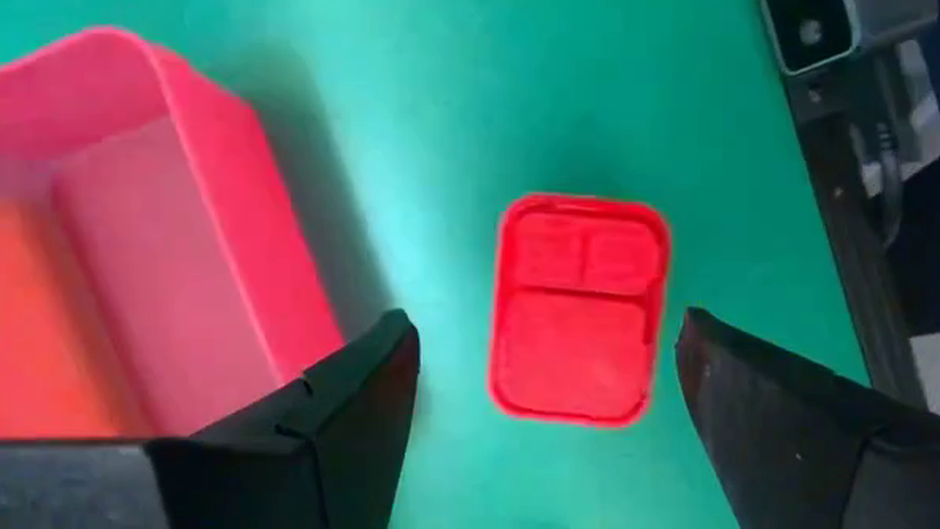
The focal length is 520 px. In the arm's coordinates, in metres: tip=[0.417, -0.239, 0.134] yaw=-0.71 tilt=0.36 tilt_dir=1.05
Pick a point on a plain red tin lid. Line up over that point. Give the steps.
Plain red tin lid: at (578, 307)
Spot straight below the gripper: (544, 316)
Gap right in the picture ≈ 0.009 m
Gap up in the picture ≈ 0.003 m
Picture right, in the arm's axes = (cos(yaw), sin(yaw)) = (cos(-0.71), sin(-0.71)) = (0.758, -0.652)
Picture up, in the arm's axes = (-sin(yaw), cos(yaw)) = (0.652, 0.758)
Move = gap right × picture right + gap up × picture up = 0.009 × (0.758, -0.652) + 0.003 × (0.652, 0.758) = (0.009, -0.004) m
Goal = tip + move = (0.417, -0.239) + (0.009, -0.004) = (0.426, -0.243) m
Distance to move = √(0.009² + (-0.004)²) = 0.010 m
Lined up before moving (within 0.02 m)? 0.010 < 0.02, so yes
